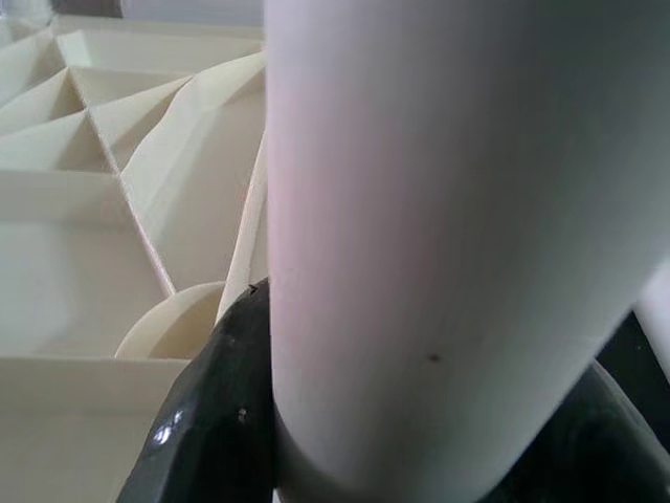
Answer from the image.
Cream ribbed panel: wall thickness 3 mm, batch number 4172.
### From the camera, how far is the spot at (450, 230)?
I'd estimate 0.050m.

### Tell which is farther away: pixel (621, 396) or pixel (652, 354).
It's pixel (652, 354).

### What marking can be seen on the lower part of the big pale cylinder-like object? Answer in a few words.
A small dark spot

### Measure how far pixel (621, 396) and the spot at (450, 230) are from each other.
I'd say 0.038m.

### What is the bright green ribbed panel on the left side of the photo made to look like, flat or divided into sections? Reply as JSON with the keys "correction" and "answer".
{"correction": "The ribbed panel on the left is cream, not bright green.", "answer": "divided into sections"}

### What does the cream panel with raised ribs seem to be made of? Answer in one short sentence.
It seems to be made of molded plastic.

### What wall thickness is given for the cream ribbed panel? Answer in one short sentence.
The wall thickness given for the cream ribbed panel is 3 mm.

